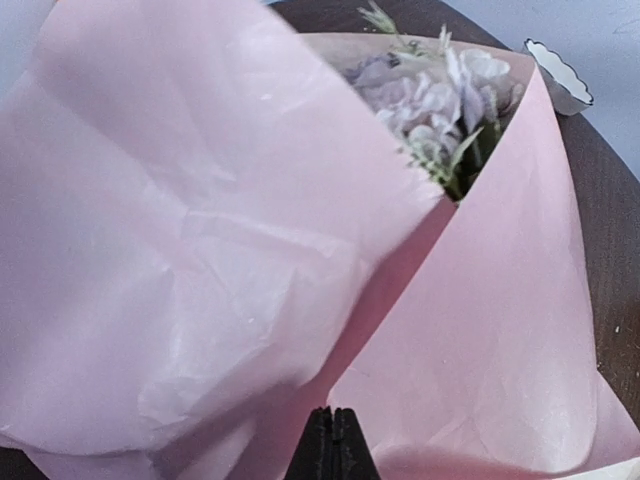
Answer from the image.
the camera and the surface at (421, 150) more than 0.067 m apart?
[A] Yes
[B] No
A

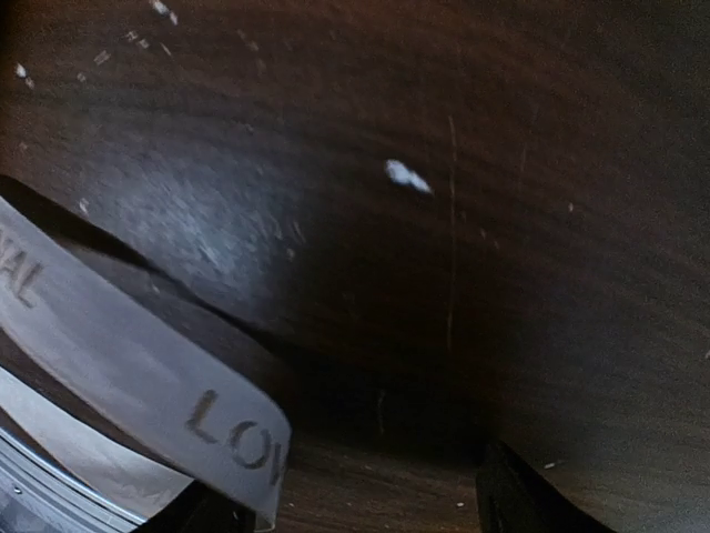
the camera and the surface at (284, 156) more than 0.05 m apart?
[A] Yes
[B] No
A

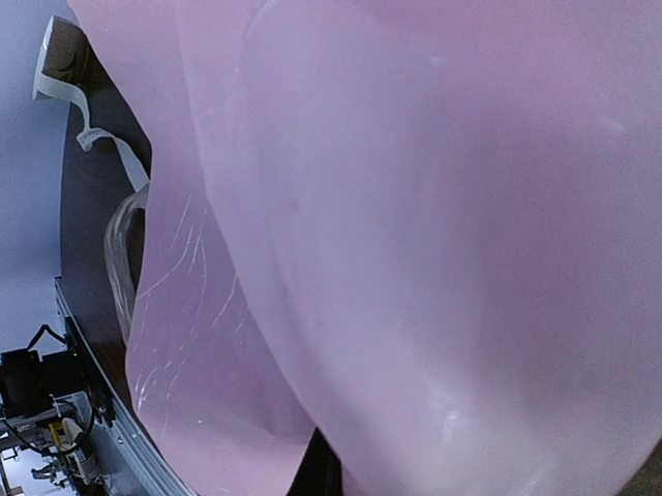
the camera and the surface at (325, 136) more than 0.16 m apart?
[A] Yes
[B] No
B

